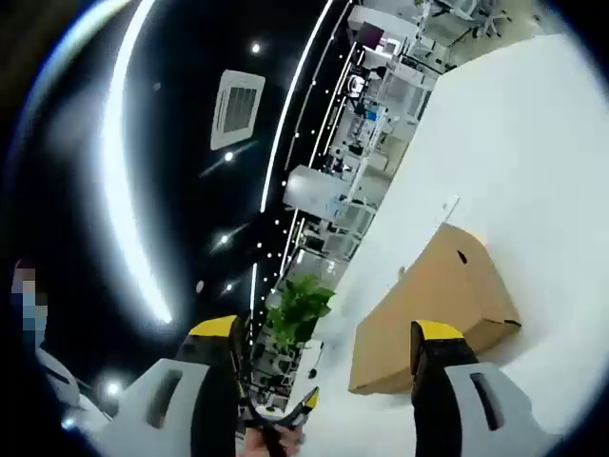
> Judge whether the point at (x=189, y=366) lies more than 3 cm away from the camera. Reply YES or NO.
YES
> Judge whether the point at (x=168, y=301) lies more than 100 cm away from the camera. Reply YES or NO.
YES
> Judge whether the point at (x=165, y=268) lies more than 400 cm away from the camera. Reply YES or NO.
NO
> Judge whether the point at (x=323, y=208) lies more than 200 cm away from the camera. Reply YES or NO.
YES
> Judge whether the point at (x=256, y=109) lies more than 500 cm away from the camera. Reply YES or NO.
NO
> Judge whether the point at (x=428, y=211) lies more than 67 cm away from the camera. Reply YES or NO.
NO
